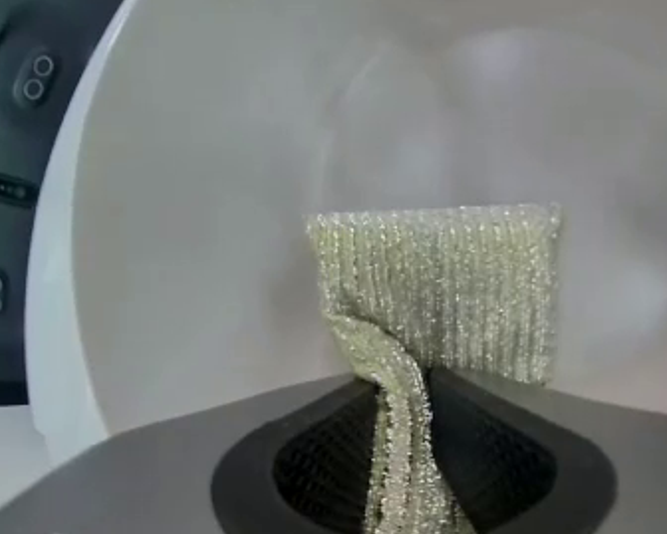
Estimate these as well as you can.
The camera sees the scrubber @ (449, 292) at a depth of 0.11 m.
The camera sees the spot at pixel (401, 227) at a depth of 0.12 m.
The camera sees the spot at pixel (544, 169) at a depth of 0.09 m.
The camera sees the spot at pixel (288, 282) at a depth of 0.14 m.
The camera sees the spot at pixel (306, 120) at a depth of 0.14 m.
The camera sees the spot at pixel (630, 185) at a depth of 0.08 m.
